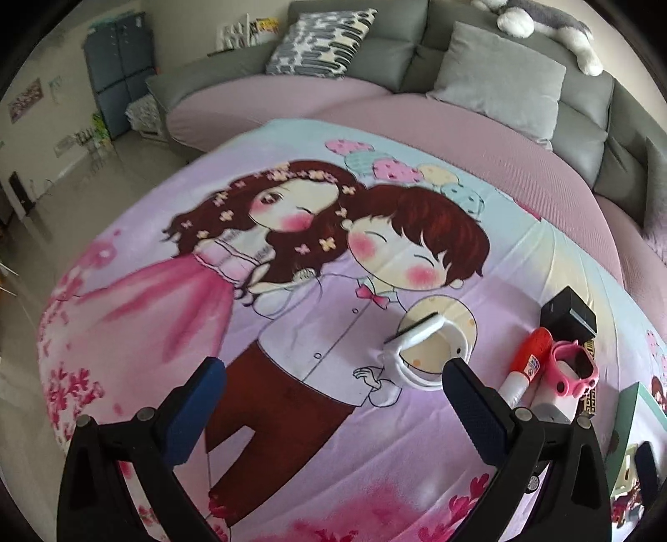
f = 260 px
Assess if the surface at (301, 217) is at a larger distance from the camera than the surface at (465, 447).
Yes

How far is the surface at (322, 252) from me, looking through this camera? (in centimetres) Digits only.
21.3

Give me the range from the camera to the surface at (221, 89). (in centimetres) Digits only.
69.3

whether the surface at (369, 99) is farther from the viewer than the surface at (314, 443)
Yes

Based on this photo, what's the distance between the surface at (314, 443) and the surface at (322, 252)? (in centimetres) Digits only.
14.6

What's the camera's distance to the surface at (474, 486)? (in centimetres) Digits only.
11.1

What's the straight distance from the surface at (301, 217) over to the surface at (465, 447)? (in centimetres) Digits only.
23.2

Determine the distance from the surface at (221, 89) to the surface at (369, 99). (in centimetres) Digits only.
61.3

